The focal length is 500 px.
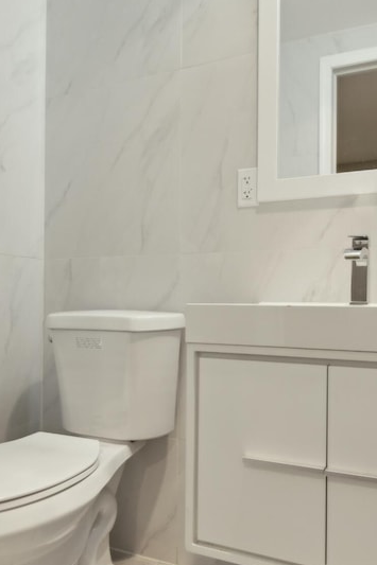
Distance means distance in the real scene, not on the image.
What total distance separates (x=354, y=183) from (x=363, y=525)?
2.73ft

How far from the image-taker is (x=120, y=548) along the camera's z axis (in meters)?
1.64

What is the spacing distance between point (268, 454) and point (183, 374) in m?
0.55

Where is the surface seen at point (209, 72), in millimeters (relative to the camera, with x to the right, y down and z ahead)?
(68, -645, 1552)

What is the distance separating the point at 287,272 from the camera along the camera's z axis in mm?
1395

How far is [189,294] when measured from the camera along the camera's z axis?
5.09 feet

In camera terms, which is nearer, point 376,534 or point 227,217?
point 376,534

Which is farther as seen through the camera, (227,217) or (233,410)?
(227,217)

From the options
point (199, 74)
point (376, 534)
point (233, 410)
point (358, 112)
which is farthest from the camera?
point (199, 74)

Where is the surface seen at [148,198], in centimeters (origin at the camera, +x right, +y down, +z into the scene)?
(-13, -27, 165)

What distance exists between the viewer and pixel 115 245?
5.61 ft

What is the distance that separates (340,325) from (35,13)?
162cm

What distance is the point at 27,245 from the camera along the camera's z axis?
71.4 inches

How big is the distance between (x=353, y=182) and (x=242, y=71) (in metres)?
0.49

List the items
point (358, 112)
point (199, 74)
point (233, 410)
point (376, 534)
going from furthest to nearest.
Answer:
point (199, 74)
point (358, 112)
point (233, 410)
point (376, 534)

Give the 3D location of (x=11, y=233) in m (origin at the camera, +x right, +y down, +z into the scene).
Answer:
(-0.60, -0.16, 1.75)

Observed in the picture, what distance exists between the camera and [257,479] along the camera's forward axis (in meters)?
1.03

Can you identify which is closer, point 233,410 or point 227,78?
point 233,410

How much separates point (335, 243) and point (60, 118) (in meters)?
1.11

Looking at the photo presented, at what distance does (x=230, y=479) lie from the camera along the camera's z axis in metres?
1.06

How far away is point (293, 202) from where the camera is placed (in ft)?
4.58

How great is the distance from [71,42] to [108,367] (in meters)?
1.20

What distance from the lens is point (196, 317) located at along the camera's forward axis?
1127 millimetres
